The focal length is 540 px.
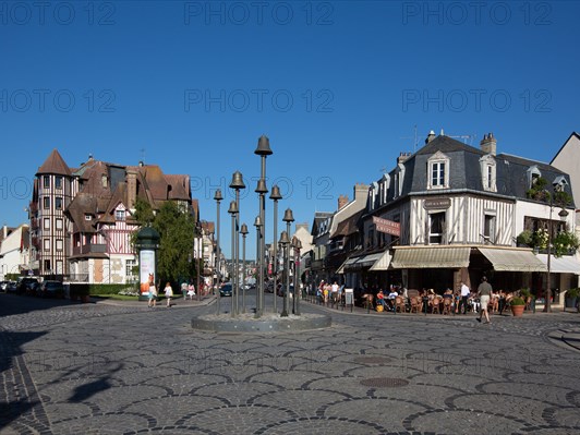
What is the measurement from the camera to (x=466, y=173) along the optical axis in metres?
29.4

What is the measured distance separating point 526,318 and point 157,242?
2509 cm

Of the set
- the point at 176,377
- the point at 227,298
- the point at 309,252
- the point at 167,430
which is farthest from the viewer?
the point at 309,252

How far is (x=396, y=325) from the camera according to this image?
1979 cm

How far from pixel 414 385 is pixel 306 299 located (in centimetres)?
3990

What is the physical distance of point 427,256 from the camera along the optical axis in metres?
28.9

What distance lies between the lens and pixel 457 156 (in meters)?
30.0

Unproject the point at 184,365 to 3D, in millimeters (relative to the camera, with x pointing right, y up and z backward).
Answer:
(-2056, -2899, -10613)

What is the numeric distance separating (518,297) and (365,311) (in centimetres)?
758

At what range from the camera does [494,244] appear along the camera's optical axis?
2948cm

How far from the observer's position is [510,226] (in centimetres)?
3058

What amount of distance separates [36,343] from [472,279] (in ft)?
74.1

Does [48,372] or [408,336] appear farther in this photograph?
[408,336]

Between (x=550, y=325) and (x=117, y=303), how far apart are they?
87.9ft

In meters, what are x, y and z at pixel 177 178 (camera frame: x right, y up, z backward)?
(-13.94, 4.85, -67.09)

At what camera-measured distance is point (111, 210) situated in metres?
56.3

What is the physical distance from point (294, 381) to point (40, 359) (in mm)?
5966

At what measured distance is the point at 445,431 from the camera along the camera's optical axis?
6.28 m

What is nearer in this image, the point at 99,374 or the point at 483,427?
the point at 483,427

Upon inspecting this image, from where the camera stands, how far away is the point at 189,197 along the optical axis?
217 ft

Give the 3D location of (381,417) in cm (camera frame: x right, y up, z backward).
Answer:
(115, -253, -688)

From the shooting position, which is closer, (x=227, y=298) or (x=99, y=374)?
(x=99, y=374)

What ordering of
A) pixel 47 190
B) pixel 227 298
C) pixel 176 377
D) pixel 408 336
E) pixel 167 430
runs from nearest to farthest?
pixel 167 430 < pixel 176 377 < pixel 408 336 < pixel 227 298 < pixel 47 190
